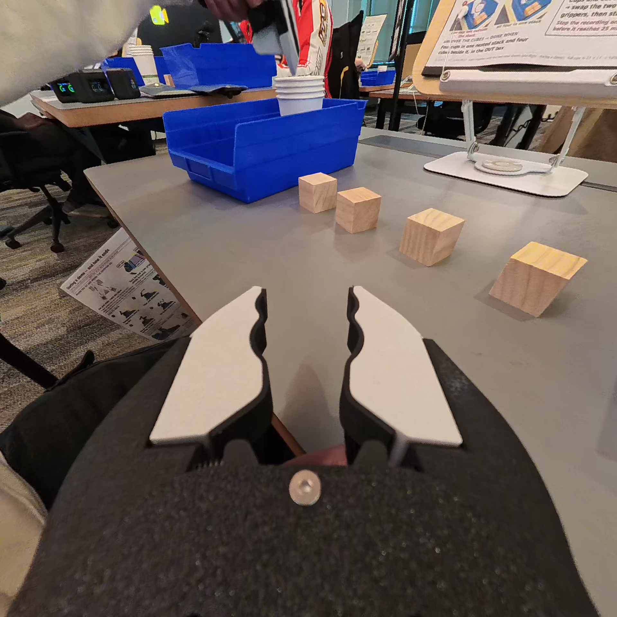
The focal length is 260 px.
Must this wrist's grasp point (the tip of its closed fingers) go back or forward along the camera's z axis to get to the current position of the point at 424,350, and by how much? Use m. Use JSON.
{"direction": "back", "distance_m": 0.056}

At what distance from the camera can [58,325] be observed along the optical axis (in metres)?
1.25

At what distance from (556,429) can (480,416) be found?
130 mm

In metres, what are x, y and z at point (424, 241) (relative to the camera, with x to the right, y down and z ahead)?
(0.114, -0.065, 0.254)

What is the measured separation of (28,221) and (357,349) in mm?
2765

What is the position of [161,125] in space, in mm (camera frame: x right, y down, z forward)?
(-381, -472, 669)

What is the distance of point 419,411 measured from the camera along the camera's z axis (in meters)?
0.07

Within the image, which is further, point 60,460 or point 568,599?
point 60,460

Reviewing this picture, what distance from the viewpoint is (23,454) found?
0.905ft

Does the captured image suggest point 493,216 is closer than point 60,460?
No

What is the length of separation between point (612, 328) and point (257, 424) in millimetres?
275

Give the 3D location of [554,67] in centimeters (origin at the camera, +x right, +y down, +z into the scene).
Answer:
(29.8, -29.2, 31.4)

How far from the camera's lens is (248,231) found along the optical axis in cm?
33.0

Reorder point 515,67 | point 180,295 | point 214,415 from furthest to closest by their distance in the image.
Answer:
point 515,67 > point 180,295 > point 214,415

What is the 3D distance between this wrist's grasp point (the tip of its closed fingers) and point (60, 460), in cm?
33.5

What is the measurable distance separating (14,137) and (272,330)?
90.14 inches

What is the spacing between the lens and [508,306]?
8.59 inches

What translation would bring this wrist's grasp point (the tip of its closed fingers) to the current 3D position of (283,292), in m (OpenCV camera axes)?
(-0.022, -0.005, 0.097)

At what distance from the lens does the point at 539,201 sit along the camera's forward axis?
368mm

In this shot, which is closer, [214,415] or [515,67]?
[214,415]

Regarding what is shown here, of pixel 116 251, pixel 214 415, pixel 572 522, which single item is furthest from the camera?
pixel 116 251

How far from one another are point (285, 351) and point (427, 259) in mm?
173

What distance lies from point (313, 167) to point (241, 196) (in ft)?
0.48

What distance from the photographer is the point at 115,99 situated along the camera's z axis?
2.216 feet

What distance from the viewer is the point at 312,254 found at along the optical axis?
28.6 cm

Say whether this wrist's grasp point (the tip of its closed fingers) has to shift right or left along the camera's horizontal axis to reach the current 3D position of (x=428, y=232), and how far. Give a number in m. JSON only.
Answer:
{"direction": "right", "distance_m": 0.115}

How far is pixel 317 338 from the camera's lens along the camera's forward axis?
0.20m
